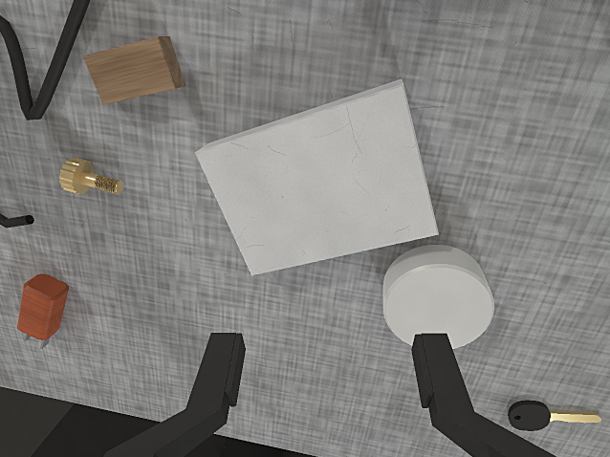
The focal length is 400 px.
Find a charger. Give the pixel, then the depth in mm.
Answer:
(42, 307), 263 mm

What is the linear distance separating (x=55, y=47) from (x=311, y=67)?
0.427 feet

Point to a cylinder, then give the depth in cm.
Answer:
[437, 295], 20.3 cm

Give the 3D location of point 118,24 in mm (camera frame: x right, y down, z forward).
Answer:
(-89, -98, 194)

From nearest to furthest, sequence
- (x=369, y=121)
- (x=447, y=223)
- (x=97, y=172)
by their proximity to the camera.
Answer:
(x=369, y=121) < (x=447, y=223) < (x=97, y=172)

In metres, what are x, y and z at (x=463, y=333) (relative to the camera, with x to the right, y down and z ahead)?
(0.084, 0.056, 0.211)

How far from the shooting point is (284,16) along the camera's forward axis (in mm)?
180

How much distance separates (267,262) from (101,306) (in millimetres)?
141

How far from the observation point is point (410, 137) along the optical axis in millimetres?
174

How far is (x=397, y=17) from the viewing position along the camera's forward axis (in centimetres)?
17.3

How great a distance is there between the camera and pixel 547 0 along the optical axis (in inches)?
6.33

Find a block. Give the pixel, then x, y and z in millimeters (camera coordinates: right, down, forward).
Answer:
[135, 70], at (-80, -74, 190)

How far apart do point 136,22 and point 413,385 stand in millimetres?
263

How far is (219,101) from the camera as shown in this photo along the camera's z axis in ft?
0.664

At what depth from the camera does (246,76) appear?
19.4cm

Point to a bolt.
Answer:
(84, 178)

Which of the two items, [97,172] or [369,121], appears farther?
[97,172]

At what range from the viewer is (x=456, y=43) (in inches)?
6.81

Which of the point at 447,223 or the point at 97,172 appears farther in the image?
the point at 97,172

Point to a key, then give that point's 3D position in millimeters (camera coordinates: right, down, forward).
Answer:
[543, 416], at (153, 120, 251)

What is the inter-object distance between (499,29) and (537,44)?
18 mm

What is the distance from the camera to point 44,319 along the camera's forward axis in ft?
0.881

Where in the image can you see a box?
[323,182]
